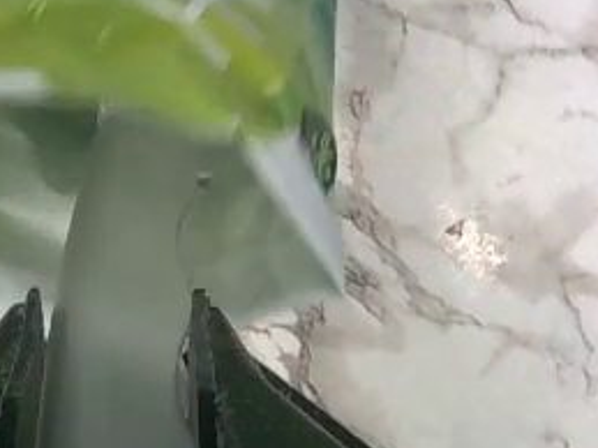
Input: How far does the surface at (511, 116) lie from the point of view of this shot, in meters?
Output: Close to 0.378 meters.
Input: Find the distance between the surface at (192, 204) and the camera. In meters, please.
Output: Close to 0.154 meters.
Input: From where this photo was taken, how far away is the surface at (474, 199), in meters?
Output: Roughly 0.394 meters from the viewpoint.
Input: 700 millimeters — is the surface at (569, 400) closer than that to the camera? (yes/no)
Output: Yes
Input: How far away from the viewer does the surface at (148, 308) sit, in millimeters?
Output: Estimated at 131 millimeters.
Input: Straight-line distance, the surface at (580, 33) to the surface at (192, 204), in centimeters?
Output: 25.4 centimeters
